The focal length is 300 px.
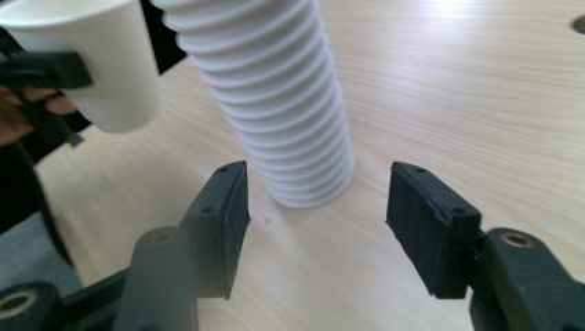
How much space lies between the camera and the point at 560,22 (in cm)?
32.4

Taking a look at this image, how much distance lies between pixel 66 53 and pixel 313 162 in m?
0.176

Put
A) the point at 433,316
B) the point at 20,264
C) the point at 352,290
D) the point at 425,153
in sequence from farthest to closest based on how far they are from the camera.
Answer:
the point at 20,264 → the point at 425,153 → the point at 352,290 → the point at 433,316

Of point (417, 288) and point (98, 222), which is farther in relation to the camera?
point (98, 222)

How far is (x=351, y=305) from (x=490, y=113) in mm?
211

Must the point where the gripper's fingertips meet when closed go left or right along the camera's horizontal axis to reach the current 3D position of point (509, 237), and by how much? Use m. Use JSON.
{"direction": "right", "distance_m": 0.040}

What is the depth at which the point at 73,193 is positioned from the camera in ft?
1.245

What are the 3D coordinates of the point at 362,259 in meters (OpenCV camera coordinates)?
(0.051, 0.069, 0.217)

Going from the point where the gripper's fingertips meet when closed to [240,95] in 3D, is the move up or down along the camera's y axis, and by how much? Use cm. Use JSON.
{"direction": "up", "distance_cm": 4.9}

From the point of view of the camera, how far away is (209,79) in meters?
0.186

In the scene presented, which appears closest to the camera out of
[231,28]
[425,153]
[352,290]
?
[231,28]

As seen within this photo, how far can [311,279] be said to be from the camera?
0.717 ft

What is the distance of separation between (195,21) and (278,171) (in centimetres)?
12.1

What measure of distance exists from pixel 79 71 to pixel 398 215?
213mm

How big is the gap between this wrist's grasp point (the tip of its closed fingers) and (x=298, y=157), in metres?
0.107

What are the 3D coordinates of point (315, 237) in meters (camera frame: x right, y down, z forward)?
(0.019, 0.058, 0.239)

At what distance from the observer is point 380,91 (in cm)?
33.6

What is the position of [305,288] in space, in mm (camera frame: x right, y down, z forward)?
(10, 89, 215)

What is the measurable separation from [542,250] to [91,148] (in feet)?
1.711

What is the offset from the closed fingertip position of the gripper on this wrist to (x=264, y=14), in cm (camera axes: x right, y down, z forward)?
(-2.2, -8.1, 3.4)

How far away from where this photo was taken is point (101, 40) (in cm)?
19.3

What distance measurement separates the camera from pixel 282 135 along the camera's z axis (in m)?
0.202

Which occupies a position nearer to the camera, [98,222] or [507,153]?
[507,153]

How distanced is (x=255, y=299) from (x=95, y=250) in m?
0.191

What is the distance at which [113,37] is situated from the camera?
0.196 m

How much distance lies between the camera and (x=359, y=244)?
22.5 centimetres

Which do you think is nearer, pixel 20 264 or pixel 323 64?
pixel 323 64
